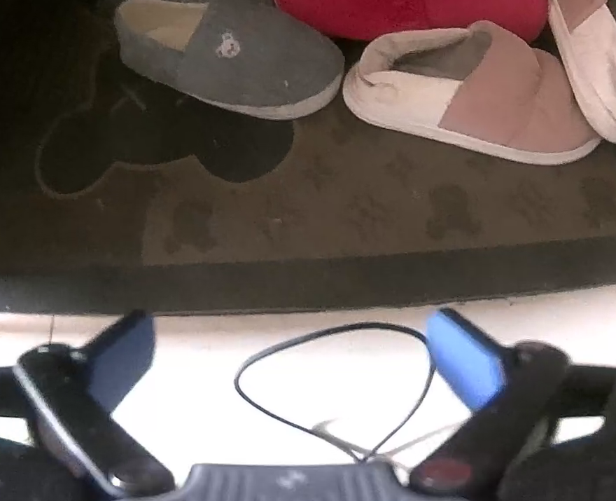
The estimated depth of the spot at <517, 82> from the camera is 424 mm.
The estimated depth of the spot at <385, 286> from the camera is 436 mm.
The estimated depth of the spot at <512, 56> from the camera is 420 mm.
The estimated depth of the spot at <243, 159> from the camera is 493 mm.
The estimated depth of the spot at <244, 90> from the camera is 480 mm.
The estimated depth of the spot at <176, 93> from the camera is 533 mm.
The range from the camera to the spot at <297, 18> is 481 mm.
